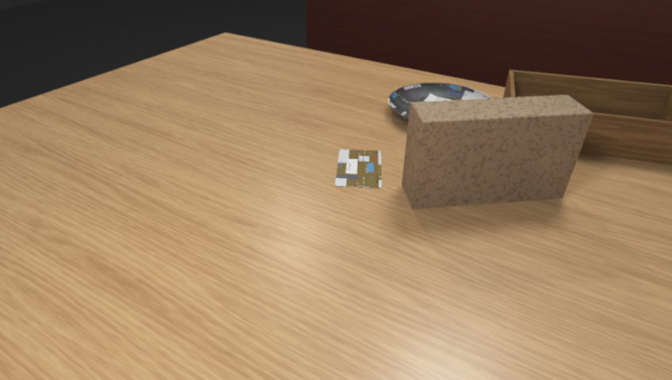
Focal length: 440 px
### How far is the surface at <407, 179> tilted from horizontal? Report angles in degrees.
90

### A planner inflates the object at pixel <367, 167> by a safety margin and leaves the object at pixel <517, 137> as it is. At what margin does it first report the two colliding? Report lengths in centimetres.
2.3

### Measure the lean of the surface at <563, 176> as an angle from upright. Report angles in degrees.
0

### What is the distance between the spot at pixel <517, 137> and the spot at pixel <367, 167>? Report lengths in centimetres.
17.8

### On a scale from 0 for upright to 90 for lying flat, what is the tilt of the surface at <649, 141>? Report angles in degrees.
0

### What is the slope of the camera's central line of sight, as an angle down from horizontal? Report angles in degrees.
35

